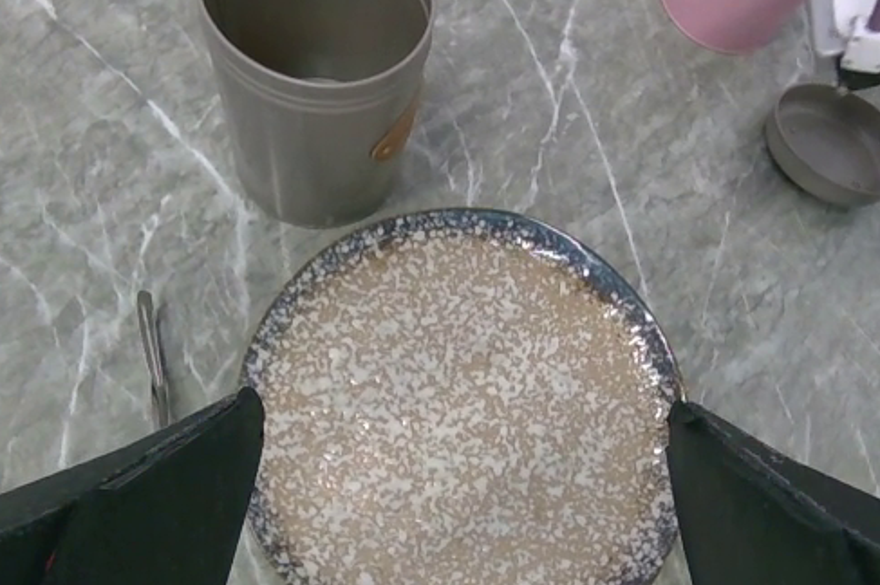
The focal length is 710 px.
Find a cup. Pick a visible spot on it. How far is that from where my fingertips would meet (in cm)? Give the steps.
Where the fingertips would meet: at (462, 413), depth ≈ 14.9 cm
Cup: at (315, 0), depth ≈ 38.7 cm
Ahead = object depth - fingertip depth = 38.7 - 14.9 = 23.8 cm
Right of the fingertips ≈ -9.1 cm
Down from the fingertips ≈ -19.9 cm
Straight-line distance = √(ahead² + right² + down²) = √(23.8² + (-9.1)² + (-19.9)²) = 32.3 cm
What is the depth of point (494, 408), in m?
0.433
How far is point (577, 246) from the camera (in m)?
0.460
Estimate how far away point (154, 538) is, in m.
0.103
